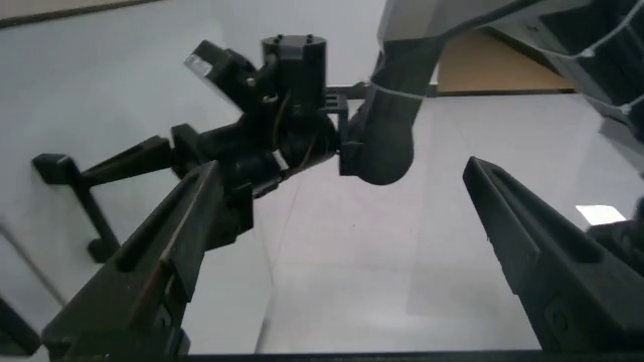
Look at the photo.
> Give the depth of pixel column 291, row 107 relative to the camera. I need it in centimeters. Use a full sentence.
The depth of pixel column 291, row 107 is 26.5 centimeters.
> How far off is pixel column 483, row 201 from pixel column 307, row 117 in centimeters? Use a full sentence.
In the real scene, pixel column 307, row 117 and pixel column 483, row 201 are separated by 18.9 centimeters, point to point.
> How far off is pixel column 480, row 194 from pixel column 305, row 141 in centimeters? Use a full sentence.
In the real scene, pixel column 305, row 141 and pixel column 480, row 194 are separated by 18.7 centimeters, point to point.
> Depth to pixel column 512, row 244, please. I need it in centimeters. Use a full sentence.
Pixel column 512, row 244 has a depth from the camera of 9.2 centimeters.
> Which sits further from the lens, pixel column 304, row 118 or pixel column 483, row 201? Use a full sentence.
Between pixel column 483, row 201 and pixel column 304, row 118, the greater distance from the camera belongs to pixel column 304, row 118.
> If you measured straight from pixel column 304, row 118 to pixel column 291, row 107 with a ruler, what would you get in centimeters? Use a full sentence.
The segment joining pixel column 304, row 118 and pixel column 291, row 107 has a length of 1.5 centimeters.
